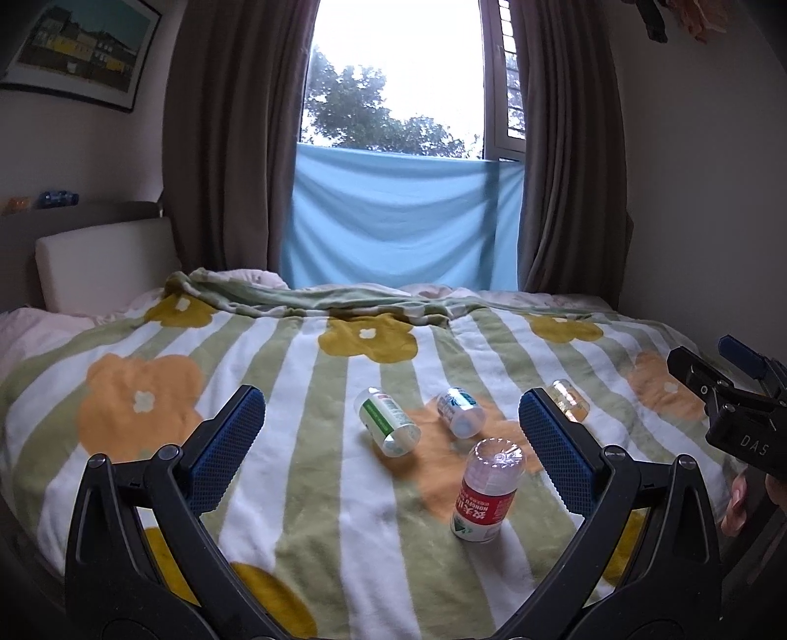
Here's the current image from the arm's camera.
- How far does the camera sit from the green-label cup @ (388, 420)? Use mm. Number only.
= 384
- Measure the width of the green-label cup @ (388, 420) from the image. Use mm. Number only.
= 57
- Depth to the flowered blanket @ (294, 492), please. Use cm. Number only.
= 30.8
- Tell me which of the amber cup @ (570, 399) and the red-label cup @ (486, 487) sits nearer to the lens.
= red-label cup
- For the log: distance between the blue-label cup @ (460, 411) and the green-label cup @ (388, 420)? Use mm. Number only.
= 112
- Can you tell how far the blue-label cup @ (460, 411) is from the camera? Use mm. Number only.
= 420
